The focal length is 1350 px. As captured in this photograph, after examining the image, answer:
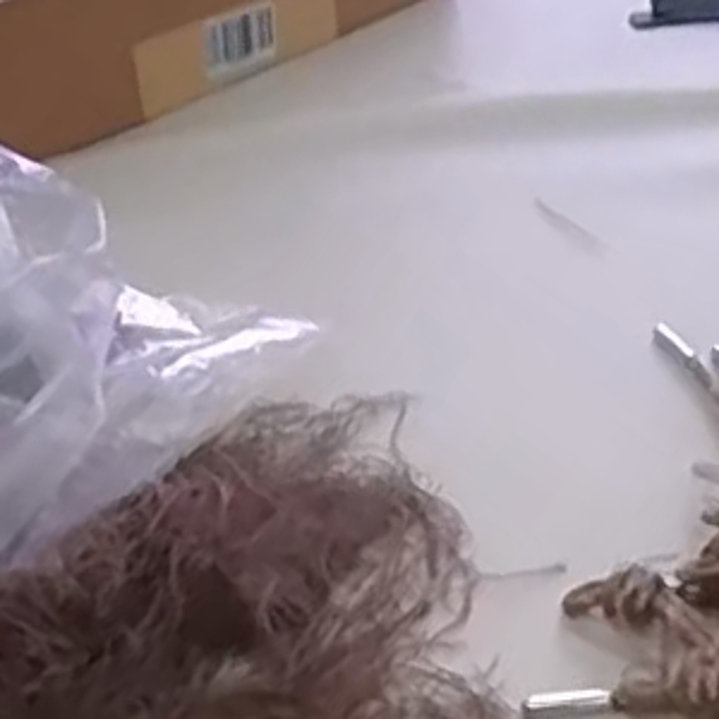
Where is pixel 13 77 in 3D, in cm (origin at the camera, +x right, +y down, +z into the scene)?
(-16.1, -13.1, 61.4)

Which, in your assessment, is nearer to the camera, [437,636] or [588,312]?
[437,636]

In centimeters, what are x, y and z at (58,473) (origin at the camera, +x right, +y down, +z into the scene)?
(-9.2, 3.5, 41.0)

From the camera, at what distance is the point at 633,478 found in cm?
50.8

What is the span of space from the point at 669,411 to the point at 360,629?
182 millimetres

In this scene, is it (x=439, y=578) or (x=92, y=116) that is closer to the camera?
(x=439, y=578)

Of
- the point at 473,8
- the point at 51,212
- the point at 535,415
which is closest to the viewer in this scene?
the point at 51,212

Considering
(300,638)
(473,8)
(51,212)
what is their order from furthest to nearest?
(473,8) → (51,212) → (300,638)

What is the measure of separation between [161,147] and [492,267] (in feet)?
0.569

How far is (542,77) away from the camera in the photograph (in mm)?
719

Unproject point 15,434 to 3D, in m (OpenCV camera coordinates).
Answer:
(-0.099, 0.022, 0.385)

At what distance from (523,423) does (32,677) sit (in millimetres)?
222

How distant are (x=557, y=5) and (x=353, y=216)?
281mm

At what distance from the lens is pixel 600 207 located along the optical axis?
1.969ft

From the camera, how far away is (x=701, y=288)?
562 millimetres

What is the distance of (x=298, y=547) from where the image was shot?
414mm

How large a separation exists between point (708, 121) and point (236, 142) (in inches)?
9.20

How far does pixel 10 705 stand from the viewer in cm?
35.4

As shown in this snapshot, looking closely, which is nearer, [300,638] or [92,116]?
[300,638]

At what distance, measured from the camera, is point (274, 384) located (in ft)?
1.582

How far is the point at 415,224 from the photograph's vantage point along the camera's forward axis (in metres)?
0.575

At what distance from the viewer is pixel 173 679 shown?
37.3 centimetres

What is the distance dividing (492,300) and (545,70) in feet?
0.752
